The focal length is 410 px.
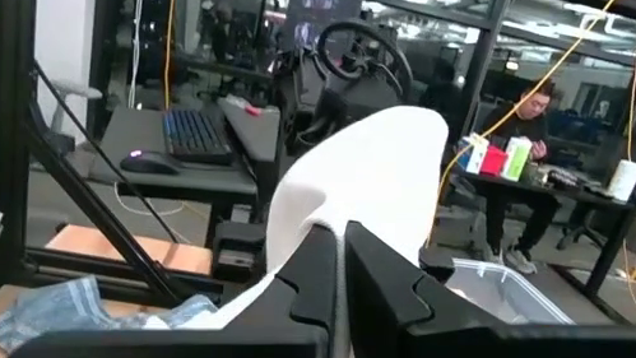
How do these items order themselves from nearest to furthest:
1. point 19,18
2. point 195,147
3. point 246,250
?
point 246,250 → point 19,18 → point 195,147

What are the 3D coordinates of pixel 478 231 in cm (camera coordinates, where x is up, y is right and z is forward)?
(-42.3, 130.1, 341.3)

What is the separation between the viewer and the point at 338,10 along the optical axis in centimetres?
102.2

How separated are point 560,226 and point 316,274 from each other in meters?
4.385

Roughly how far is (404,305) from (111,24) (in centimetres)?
391.6

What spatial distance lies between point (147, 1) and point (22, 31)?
3290 mm

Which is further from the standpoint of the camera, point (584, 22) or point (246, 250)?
point (584, 22)

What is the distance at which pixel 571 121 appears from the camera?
3.728m

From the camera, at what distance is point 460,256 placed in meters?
3.073

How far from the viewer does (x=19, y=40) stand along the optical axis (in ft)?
1.517

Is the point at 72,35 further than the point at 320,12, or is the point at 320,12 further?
the point at 72,35

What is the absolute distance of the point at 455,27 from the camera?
11.545 feet

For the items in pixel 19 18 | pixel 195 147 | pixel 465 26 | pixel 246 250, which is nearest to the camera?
pixel 246 250

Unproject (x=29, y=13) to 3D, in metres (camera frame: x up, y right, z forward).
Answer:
(0.195, -0.339, 0.463)

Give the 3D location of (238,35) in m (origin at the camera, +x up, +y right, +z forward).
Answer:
(1.225, -0.673, 3.454)

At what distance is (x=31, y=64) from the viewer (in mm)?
484

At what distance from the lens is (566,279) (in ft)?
10.179

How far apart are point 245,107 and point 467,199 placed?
2622mm

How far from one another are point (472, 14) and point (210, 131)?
307.8 centimetres

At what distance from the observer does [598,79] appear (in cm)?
365.1

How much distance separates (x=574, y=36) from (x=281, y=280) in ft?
14.092

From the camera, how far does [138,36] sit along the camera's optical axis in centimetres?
336.2

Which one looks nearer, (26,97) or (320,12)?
(26,97)
